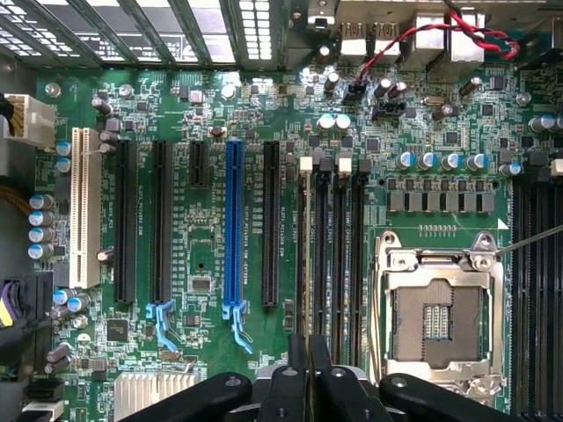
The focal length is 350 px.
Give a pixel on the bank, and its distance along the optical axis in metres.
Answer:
(339, 256), 0.198 metres

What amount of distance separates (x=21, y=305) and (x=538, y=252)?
11.16 inches

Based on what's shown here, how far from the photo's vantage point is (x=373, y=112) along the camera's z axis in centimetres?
19.8

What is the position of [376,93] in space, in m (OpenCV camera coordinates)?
(0.055, -0.070, 0.198)

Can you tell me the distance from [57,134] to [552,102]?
0.949 feet

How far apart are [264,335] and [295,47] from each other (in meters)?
0.17

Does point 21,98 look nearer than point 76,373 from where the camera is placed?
Yes

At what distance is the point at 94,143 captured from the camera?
187mm

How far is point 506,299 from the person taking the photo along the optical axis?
20.0cm

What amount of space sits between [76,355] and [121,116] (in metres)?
0.14

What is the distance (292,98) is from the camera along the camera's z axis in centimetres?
20.1

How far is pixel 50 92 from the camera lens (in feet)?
0.65

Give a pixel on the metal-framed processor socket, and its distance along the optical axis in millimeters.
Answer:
(440, 308), 198 millimeters

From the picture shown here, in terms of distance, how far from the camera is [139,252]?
0.650ft

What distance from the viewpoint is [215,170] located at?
0.655 ft

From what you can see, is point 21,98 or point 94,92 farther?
point 94,92

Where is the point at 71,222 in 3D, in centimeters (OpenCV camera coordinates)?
(-11.2, 0.4, 18.4)

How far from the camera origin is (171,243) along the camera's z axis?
0.20m
